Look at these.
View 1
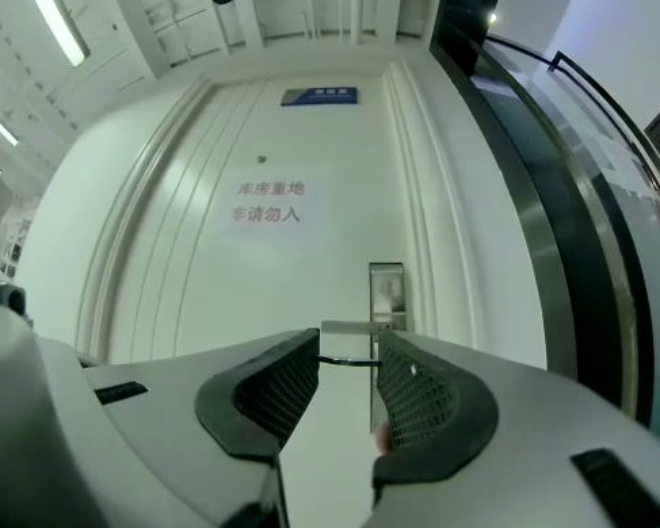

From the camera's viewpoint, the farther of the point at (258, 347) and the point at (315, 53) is the point at (315, 53).
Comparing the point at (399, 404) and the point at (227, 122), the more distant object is the point at (227, 122).
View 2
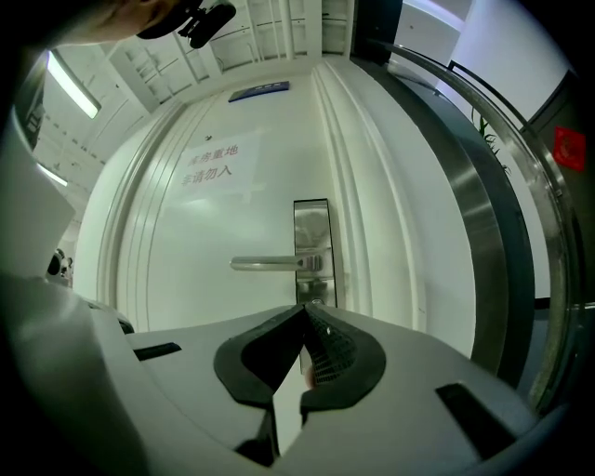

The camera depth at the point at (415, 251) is 174 mm.
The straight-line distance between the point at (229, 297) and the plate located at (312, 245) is 184 mm.
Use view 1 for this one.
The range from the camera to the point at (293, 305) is 403 mm.
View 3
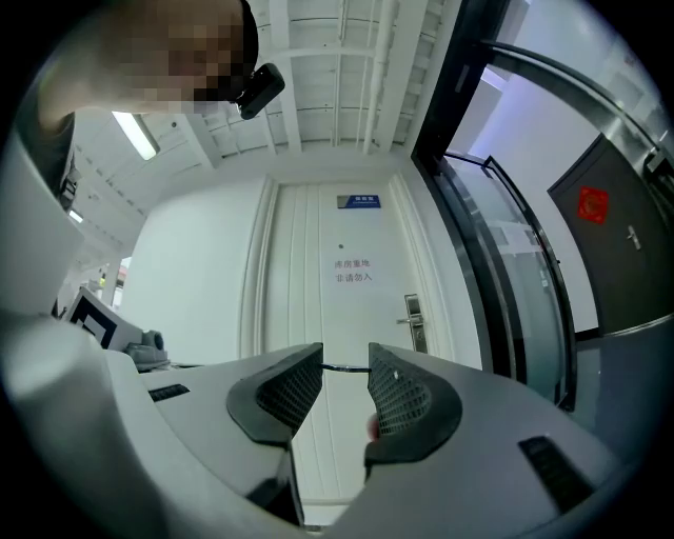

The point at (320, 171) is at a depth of 1043 mm.
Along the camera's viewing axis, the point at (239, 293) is 680 mm out.
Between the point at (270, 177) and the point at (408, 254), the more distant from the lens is the point at (270, 177).
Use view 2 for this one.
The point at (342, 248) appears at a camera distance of 237 mm.
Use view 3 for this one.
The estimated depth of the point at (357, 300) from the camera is 733 mm.
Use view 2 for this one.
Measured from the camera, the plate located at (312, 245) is 241 mm away.
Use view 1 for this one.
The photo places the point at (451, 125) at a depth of 474 mm.
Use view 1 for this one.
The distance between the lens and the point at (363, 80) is 609 mm.
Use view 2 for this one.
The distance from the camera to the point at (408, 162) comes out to 247 mm.
